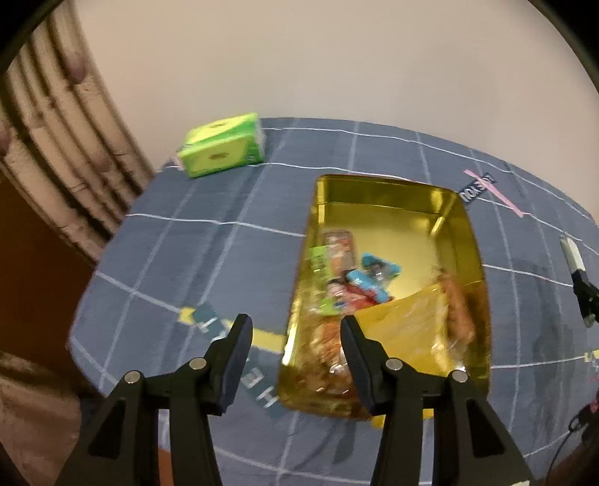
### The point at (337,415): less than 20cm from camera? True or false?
true

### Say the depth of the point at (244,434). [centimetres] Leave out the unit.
16.1

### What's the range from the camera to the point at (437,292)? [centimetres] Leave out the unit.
15.1

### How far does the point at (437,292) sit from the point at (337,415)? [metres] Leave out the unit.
0.116

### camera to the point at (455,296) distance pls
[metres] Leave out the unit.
0.167

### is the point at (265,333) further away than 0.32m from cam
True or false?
false

